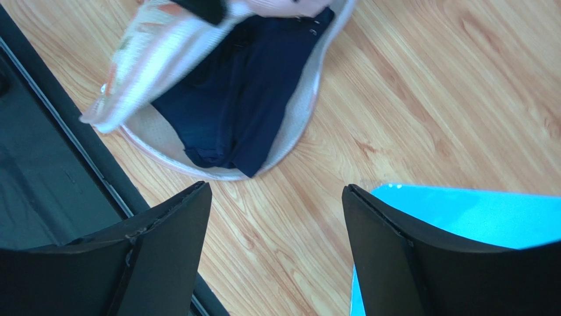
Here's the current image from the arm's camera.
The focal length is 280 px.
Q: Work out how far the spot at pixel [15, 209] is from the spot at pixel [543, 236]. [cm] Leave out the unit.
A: 51.2
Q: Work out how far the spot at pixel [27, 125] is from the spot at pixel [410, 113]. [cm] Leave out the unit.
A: 37.9
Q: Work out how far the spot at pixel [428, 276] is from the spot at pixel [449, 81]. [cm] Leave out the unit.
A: 26.9
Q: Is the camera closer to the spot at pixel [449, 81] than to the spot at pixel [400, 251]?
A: no
